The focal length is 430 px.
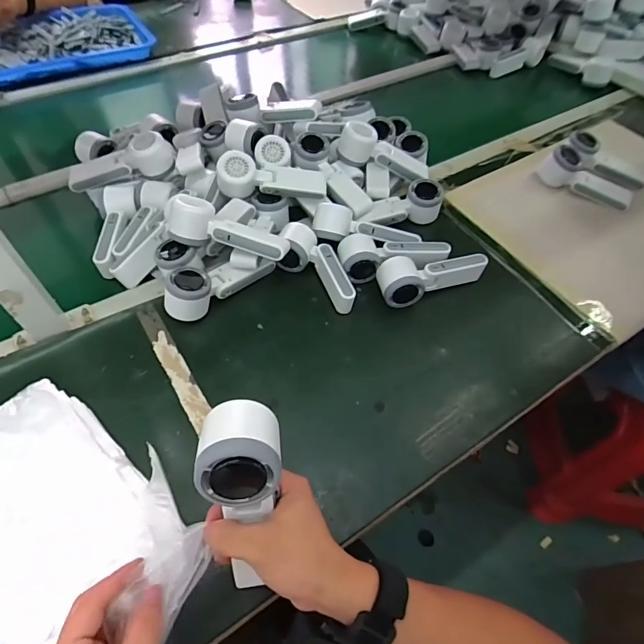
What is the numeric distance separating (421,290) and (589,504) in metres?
0.829

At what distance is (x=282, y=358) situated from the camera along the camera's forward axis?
565mm

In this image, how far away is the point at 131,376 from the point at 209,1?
4.802ft

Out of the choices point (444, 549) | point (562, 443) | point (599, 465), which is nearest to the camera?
point (599, 465)

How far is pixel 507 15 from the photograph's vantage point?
41.74 inches

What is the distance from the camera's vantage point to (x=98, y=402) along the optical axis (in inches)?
20.48

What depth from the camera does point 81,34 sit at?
1.044 metres

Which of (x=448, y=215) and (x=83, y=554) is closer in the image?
(x=83, y=554)

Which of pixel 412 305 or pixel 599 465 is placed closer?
pixel 412 305

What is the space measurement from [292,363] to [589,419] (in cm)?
82.8

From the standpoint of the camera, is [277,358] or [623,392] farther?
[623,392]

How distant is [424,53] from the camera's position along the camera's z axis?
1.124m

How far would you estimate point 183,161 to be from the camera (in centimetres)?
68.8

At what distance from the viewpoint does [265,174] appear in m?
0.652

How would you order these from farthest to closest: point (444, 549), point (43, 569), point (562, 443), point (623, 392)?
point (444, 549), point (562, 443), point (623, 392), point (43, 569)

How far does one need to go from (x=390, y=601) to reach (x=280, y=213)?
21.01 inches

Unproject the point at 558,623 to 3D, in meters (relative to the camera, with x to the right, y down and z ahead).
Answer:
(0.590, 0.753, 1.071)

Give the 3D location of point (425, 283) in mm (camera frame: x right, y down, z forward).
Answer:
(147, -55, 610)

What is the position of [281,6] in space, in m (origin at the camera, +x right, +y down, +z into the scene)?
(-0.130, -1.005, 1.364)

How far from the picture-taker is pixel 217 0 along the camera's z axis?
144.7 centimetres

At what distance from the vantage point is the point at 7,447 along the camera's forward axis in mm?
448

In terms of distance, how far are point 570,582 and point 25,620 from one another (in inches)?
44.91

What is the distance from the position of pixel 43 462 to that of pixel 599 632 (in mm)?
1197
